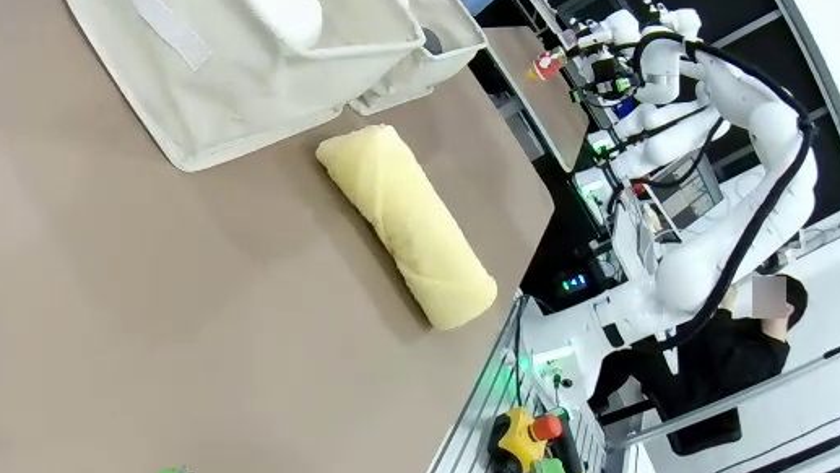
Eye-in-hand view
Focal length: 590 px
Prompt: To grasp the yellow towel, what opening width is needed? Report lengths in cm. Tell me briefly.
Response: The yellow towel has a width of 7.0 centimeters.

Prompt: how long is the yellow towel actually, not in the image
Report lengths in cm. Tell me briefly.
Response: The estimated length of the yellow towel is 21.4 centimeters.

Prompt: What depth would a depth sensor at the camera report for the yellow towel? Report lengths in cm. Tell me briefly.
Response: Seen from the camera, the yellow towel lies at a depth of 55.1 centimeters.

